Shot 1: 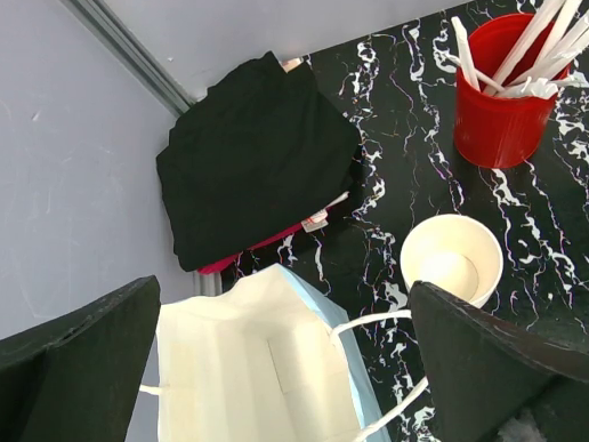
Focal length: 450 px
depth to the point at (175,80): 73.5 cm
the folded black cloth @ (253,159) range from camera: 61.8 cm
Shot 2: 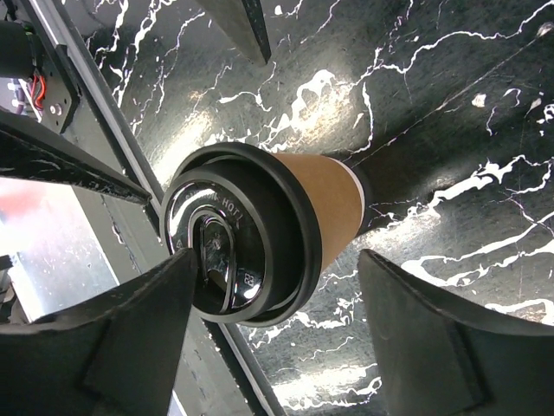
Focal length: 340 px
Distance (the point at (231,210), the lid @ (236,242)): 1.4 cm
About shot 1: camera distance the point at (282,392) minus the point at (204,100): -14.6 cm
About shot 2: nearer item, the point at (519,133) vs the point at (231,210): the point at (231,210)
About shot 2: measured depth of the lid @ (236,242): 14.3 cm
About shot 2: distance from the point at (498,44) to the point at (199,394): 40.7 cm
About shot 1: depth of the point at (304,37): 69.4 cm
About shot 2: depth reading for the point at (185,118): 29.5 cm
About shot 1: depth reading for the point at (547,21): 44.5 cm
